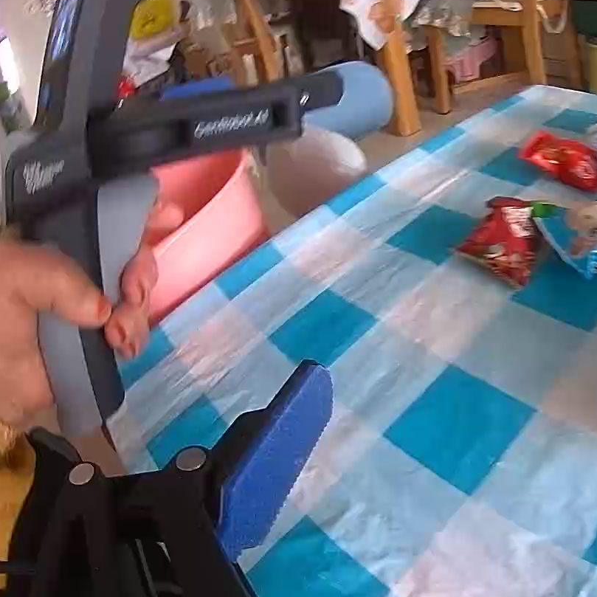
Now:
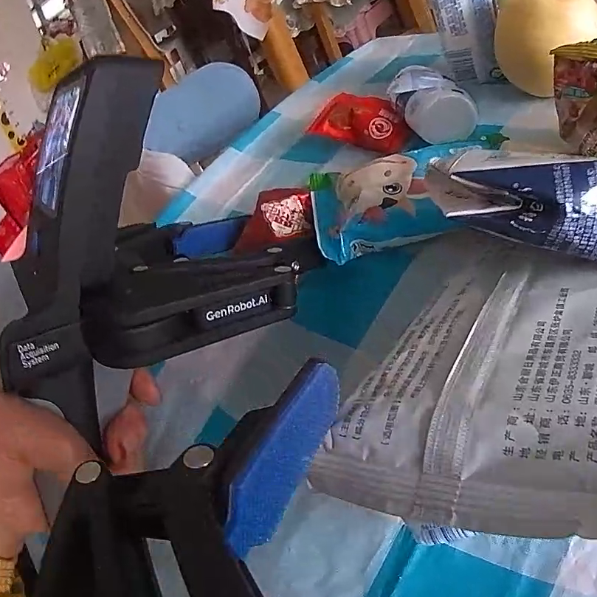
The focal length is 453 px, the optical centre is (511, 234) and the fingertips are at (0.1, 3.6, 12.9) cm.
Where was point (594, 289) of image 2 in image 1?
out of view
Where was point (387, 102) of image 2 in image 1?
[592, 150]
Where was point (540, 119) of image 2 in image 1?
out of view
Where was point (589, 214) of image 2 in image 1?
out of view
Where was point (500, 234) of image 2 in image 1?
out of view
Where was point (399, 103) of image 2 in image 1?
out of view
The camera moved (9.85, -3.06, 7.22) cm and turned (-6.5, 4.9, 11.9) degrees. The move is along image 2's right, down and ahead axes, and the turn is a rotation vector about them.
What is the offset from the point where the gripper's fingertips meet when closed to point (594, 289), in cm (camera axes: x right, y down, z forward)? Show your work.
Match in image 1: out of view, so can't triangulate
Depth: about 13.8 cm
Right of the camera = (x - centre x) * depth / focal length = (594 - 511) * 13.8 / 453 = 2.5 cm
Down from the camera = (y - centre y) * depth / focal length = (289 - 234) * 13.8 / 453 = 1.7 cm
Offset = (right, down, depth) - fingertips = (2.5, 1.7, 13.8) - (0.1, 3.6, 12.9) = (2.4, -1.9, 0.9) cm
Is that point where the fingertips would close? maybe
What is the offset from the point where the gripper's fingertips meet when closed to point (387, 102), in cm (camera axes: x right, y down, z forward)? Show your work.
Match in image 1: (592, 150)
Lens distortion: small
Corrected for the turn = (592, 150) rotated by (6.5, -4.9, -11.9) degrees = (530, 86)
Disparity in x = 530 - 387 = 143 px
Pixels from centre = 530 - 511 = 19 px
Depth = (focal length * move right - pixels from centre * move ahead) / disparity = (453 * 9.85 - 19 * 7.22) / 143 = (4462.05 - 137.18) / 143 = 4324.87 / 143 = 30.2 cm
Right of the camera: about -8.8 cm
Down from the camera: about -9.4 cm
Offset = (right, down, depth) - fingertips = (-8.8, -9.4, 30.2) - (0.1, 3.6, 12.9) = (-8.9, -13.0, 17.3) cm
Is that point where the fingertips would close? no
